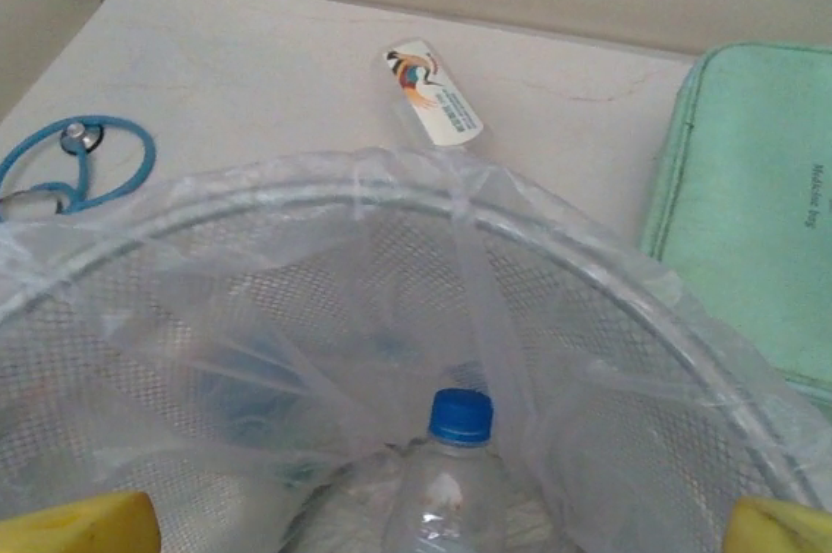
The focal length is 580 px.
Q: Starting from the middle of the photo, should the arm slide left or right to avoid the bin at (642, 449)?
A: left
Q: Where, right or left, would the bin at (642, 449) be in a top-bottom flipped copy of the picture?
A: right
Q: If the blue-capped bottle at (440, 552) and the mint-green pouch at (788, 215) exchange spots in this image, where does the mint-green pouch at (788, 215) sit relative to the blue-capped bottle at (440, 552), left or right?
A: left
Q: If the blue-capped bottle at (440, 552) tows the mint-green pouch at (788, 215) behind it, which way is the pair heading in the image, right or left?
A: left
